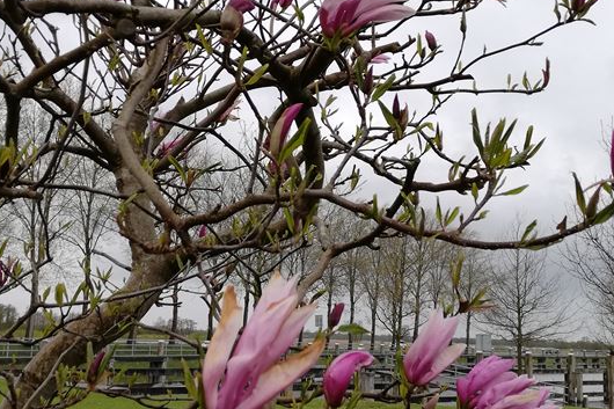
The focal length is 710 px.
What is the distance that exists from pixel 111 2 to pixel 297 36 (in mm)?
1001

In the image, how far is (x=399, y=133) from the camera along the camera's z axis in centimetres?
152

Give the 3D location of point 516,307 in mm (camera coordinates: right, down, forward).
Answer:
(6397, 3167, 21887)

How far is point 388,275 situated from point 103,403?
11.8m

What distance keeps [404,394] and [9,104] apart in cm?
143

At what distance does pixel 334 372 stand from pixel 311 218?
0.52 metres

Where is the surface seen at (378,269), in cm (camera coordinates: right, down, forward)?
(236, 216, 2351)

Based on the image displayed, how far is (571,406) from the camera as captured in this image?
19.8 meters

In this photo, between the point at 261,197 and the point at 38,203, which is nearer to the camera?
the point at 261,197

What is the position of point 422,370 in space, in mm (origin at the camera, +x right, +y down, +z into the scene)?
(178, 257, 1095)

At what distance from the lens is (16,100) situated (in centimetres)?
194

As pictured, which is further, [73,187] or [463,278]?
[463,278]

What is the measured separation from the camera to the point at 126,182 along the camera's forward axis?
2.91m

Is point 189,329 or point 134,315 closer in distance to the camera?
point 134,315

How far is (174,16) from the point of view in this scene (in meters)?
1.77

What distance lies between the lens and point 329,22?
121 centimetres

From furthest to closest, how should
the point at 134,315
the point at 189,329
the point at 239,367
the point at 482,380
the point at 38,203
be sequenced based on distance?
the point at 189,329 > the point at 134,315 > the point at 38,203 > the point at 482,380 > the point at 239,367

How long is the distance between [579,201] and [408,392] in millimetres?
386

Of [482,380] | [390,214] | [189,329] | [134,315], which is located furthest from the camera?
[189,329]

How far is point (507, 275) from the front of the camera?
75.3ft

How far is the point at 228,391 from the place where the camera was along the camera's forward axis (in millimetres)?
663

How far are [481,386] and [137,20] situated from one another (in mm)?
1194

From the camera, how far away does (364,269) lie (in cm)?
2653
